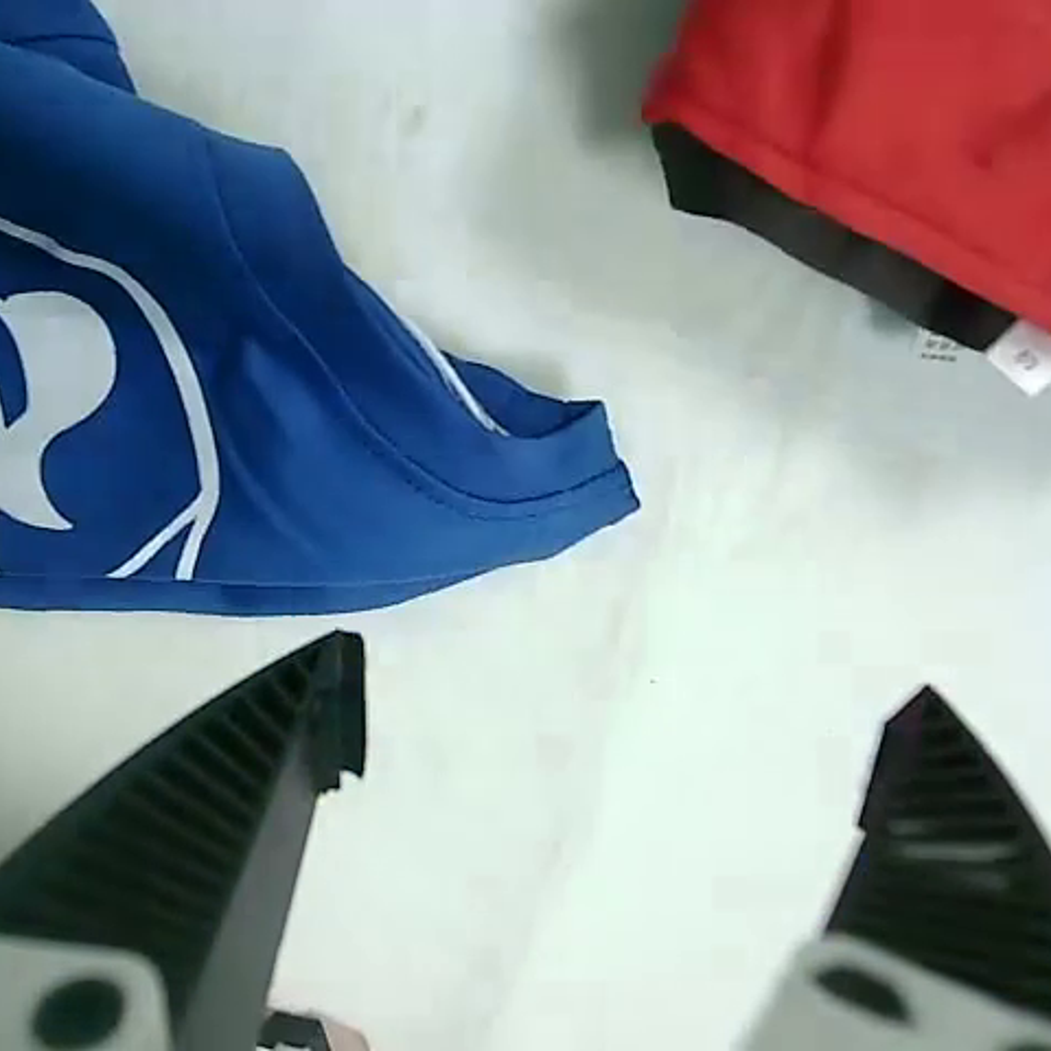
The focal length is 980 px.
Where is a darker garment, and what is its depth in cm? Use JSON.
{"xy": [791, 231], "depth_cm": 19.7}
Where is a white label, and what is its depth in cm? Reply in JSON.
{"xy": [1021, 353], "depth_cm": 20.3}
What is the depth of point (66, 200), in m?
0.204
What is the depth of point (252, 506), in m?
0.216
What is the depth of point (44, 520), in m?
0.225
